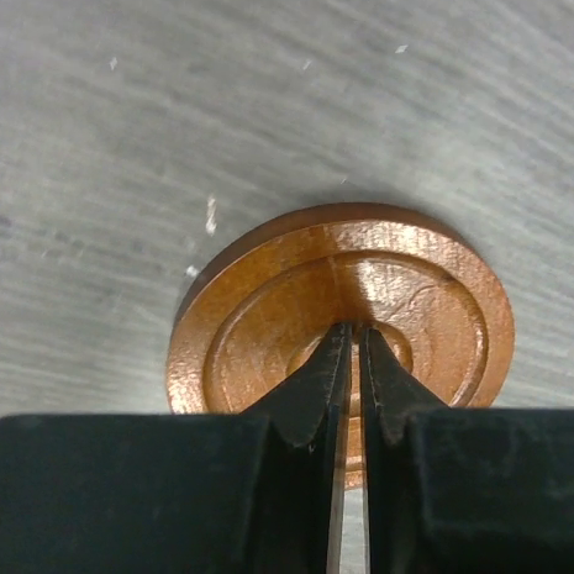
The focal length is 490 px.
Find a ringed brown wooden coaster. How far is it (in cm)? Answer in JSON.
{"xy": [385, 266], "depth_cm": 13.7}
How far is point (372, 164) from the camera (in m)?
0.128
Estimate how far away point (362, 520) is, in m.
0.210
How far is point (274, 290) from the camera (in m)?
0.134
